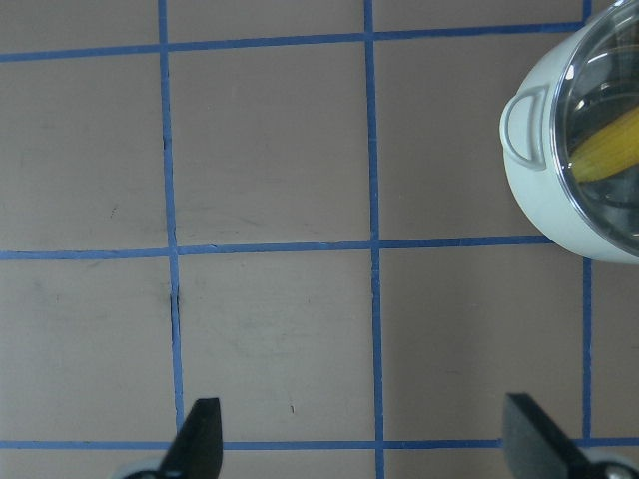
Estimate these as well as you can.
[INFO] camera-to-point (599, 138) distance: 44.5 cm.
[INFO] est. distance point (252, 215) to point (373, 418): 27.9 cm.
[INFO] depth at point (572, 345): 52.7 cm.
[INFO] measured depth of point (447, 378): 53.6 cm.
